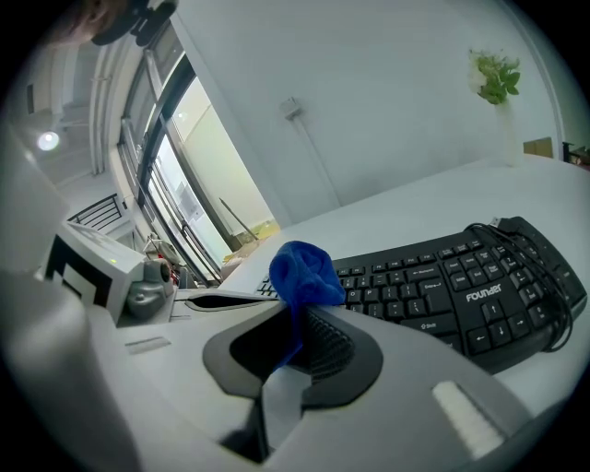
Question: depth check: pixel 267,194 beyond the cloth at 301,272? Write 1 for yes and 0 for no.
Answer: 1

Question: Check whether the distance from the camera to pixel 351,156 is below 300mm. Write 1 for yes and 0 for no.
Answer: 0

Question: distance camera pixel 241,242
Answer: 154.9cm

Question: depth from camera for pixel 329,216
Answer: 51.8cm

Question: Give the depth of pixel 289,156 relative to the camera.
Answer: 62.7cm

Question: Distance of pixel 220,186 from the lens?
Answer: 125.6cm

